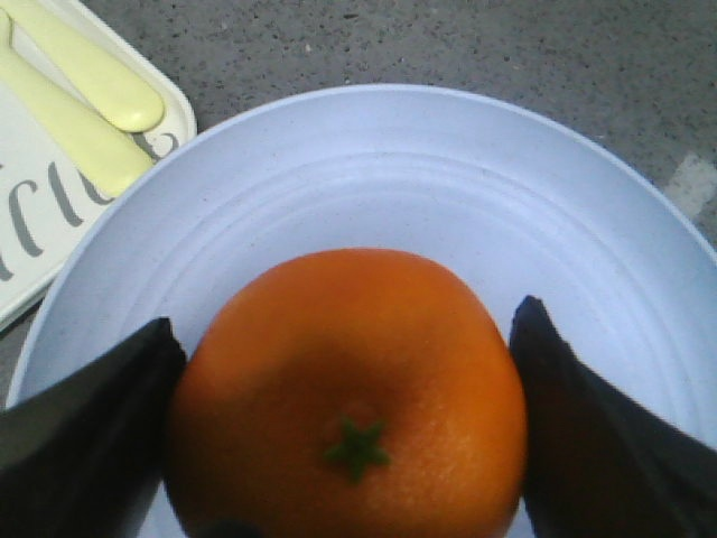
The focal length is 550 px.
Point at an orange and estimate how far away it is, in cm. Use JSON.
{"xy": [347, 404], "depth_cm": 8.6}
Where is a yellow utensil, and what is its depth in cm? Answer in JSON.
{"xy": [101, 150], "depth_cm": 21.2}
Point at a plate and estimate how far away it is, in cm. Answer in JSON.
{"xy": [468, 182], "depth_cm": 20.9}
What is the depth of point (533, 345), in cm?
10.2
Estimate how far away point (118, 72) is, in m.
0.226
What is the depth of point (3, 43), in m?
0.234
